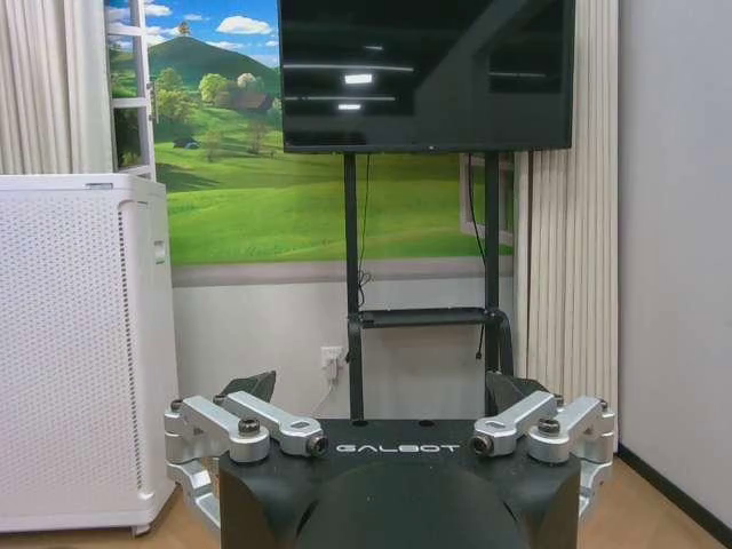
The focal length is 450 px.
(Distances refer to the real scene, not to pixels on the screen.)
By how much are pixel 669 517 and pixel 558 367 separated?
0.542 m

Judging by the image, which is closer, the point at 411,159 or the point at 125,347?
the point at 125,347

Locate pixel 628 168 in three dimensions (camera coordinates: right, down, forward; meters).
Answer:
(0.952, -0.391, 1.584)

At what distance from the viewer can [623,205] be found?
5.296 feet

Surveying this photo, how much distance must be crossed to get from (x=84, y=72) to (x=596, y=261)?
75.10 inches

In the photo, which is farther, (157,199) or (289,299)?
(289,299)

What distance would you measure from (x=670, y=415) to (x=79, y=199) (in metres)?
1.889

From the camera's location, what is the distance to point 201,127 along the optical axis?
1.681 m

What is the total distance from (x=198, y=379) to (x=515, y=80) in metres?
1.593

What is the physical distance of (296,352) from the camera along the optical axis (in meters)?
1.780

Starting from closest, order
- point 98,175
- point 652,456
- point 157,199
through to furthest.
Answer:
point 98,175, point 157,199, point 652,456

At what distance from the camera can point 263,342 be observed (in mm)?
1773

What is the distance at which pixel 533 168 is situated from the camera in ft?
5.238

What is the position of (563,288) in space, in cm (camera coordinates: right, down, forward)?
(74.0, 3.9, 163.6)

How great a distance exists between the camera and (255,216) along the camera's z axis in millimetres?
1720

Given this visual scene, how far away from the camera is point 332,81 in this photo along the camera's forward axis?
1.425 metres

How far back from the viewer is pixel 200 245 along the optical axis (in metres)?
1.726

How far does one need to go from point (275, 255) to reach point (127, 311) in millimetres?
624

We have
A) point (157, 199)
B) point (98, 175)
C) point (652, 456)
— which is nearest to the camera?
point (98, 175)

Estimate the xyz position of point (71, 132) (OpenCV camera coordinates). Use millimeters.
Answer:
(-996, -503, 1526)

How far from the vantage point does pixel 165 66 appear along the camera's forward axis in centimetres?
165.5

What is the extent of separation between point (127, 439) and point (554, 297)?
4.817 feet
